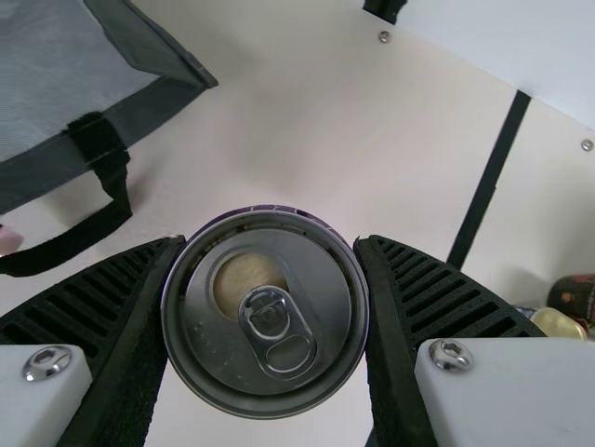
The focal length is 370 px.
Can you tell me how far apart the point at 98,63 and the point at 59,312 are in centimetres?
22.6

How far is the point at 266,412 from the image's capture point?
9.3 cm

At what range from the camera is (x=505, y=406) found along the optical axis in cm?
5.5

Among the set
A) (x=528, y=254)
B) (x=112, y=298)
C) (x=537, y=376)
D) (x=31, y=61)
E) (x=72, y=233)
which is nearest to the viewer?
(x=537, y=376)

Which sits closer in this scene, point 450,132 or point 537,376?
point 537,376

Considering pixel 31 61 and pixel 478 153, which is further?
pixel 478 153

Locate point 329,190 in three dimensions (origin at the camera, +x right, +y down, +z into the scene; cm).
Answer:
(3.2, -3.3, 37.3)

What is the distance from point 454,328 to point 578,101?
0.43 m

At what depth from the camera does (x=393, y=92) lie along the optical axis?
15.34 inches

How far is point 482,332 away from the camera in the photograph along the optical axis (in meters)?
0.07

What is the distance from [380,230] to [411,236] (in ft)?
0.11

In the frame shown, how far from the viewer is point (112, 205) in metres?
0.34

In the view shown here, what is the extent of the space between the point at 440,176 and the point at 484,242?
0.274 feet

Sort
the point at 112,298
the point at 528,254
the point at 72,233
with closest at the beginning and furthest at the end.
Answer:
the point at 112,298, the point at 72,233, the point at 528,254

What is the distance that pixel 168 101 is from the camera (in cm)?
25.3

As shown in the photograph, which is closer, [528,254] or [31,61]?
[31,61]

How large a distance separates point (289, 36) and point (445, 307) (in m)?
0.38

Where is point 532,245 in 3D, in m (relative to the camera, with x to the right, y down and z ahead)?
(0.250, 0.024, 0.386)

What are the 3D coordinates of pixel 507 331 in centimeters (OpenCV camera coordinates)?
(4.3, 2.2, 7.4)

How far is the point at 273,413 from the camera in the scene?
0.09 metres

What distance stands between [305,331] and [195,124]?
0.32 m

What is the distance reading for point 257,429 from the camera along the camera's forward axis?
1.122ft

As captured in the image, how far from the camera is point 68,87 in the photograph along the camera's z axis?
239mm
